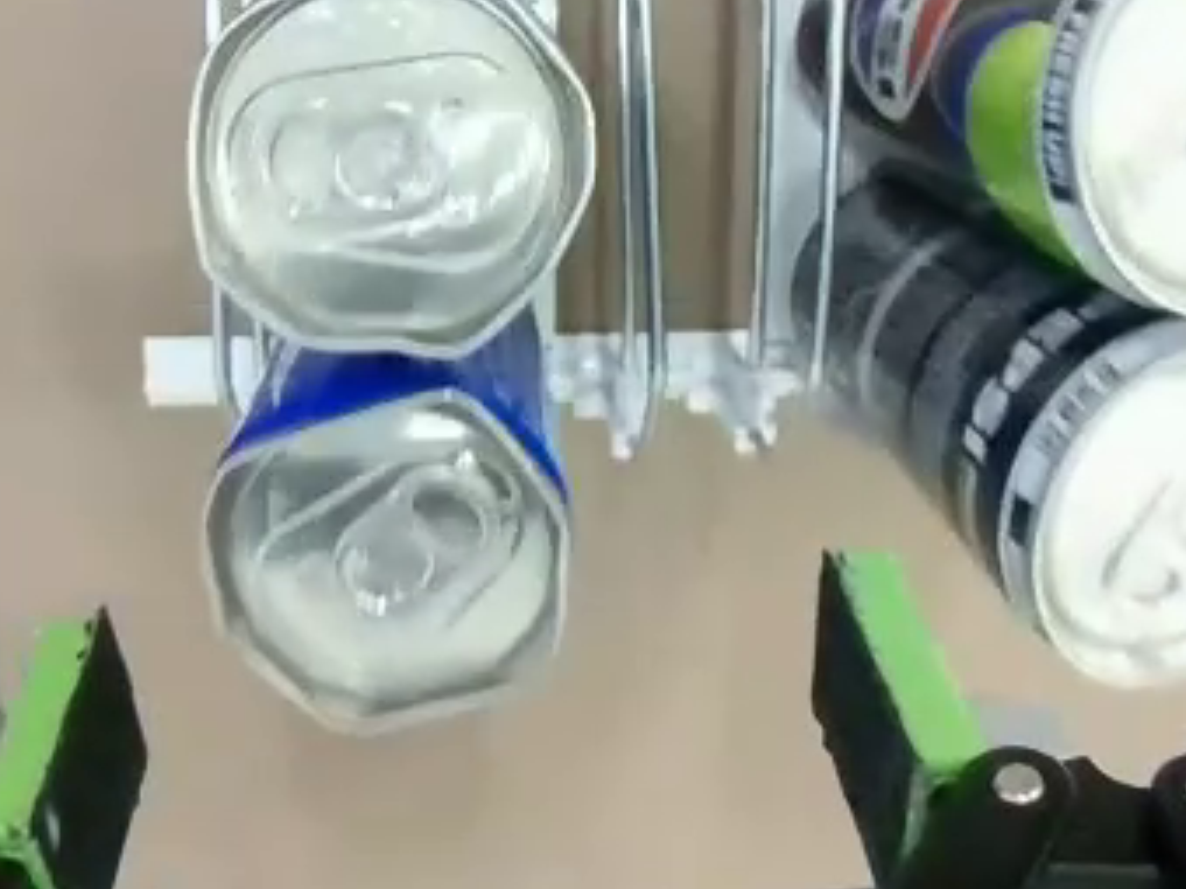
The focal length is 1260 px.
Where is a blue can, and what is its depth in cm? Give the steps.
Location: (386, 519)
Edge pixels: (208, 557), (564, 504)
Apparent size = sqrt((564 - 208)^2 + (557 - 504)^2) = 360 px
Actual size: about 4.8 cm
Depth = focal length * actual size / apparent size = 1260 * 4.8 / 360 = 16.8 cm
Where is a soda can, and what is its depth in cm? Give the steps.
Location: (393, 117)
Edge pixels: (190, 157), (593, 157)
Apparent size = 593 - 190 = 403 px
Actual size: about 5.0 cm
Depth = focal length * actual size / apparent size = 1260 * 5.0 / 403 = 15.6 cm
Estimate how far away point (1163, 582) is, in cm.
16.5
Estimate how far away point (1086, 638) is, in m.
0.168
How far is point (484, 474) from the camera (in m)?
0.162
